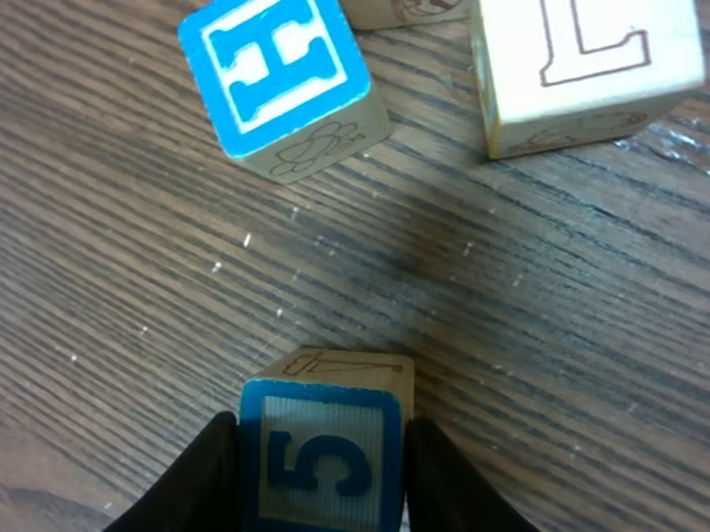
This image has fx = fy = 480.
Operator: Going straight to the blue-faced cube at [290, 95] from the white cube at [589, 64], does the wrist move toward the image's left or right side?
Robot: Left
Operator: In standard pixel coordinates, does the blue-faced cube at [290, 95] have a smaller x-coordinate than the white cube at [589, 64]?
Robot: Yes
